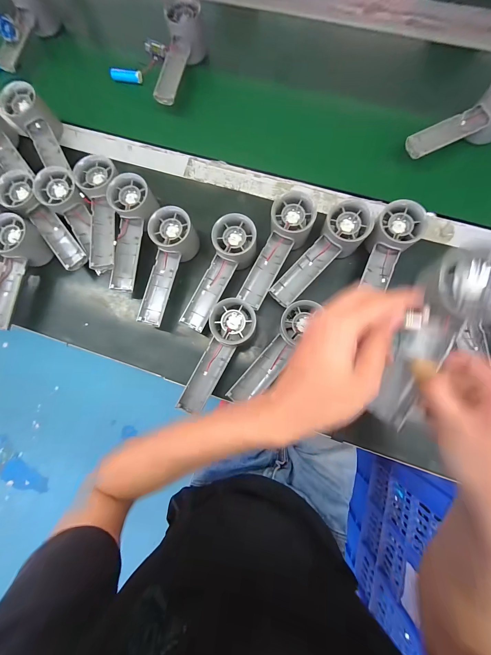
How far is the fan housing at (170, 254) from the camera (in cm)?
35.9
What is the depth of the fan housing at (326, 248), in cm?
34.4
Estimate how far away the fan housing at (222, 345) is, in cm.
31.7
